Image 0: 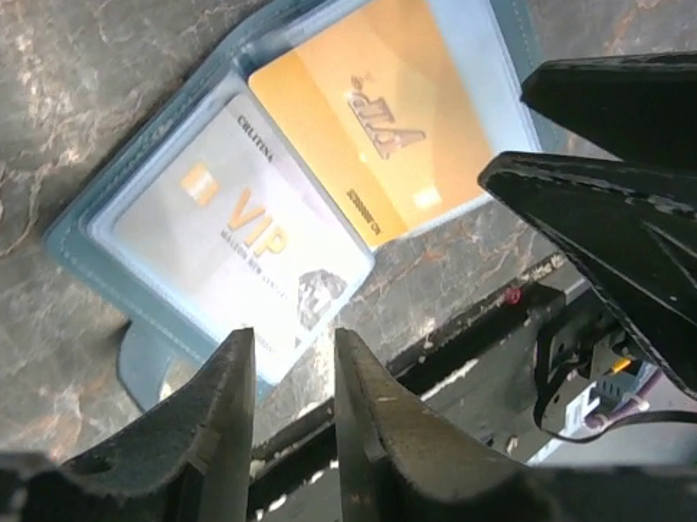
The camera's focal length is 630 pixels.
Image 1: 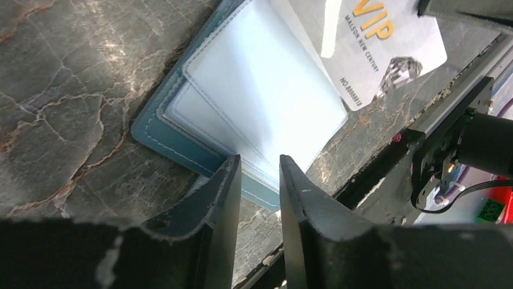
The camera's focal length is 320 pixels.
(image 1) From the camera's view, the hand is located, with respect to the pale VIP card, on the left.
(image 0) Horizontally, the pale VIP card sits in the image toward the left.
